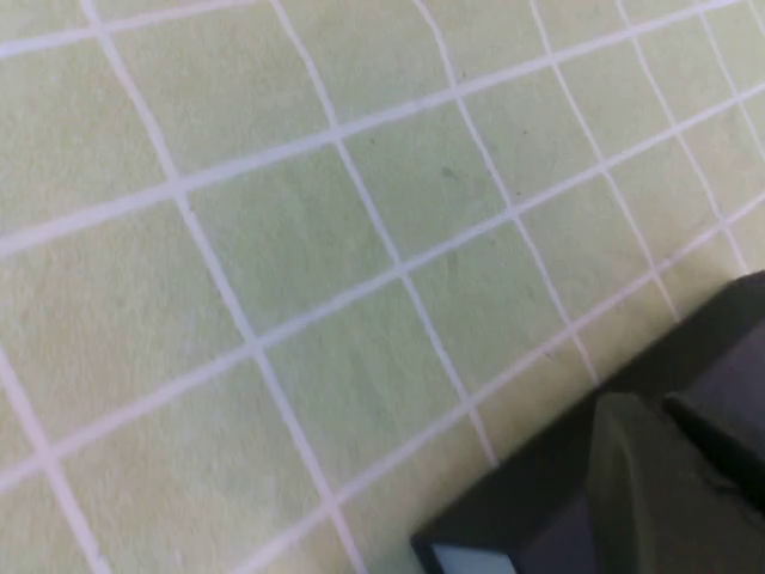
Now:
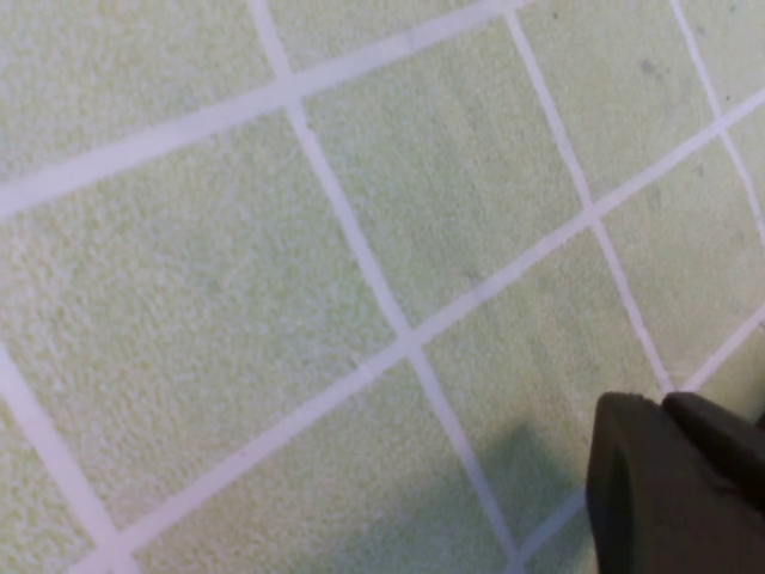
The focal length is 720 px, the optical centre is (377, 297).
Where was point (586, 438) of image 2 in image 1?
[392, 422]
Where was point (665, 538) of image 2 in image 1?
on the gripper
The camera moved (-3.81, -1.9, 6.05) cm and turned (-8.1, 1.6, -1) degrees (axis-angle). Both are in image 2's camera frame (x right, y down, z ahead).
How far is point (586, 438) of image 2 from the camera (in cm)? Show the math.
Same point in image 1: (392, 422)
Lens distortion: small
With the camera's turn undone = (392, 422) rotated by (8.1, -1.6, 1) degrees = (371, 319)
Disparity in x = 371 - 586 = -215 px
Pixels from centre = 371 - 377 = -6 px
Depth = (focal length · move right - pixels from centre · move ahead) / disparity = (720 · (-3.81) - (-6) · 6.05) / (-215) = (-2743.2 - (-36.3)) / (-215) = -2706.9 / (-215) = 12.6 cm
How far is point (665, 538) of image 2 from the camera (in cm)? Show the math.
Same point in image 1: it moves with the camera, so can't triangulate
Depth ≈ 7.3 cm
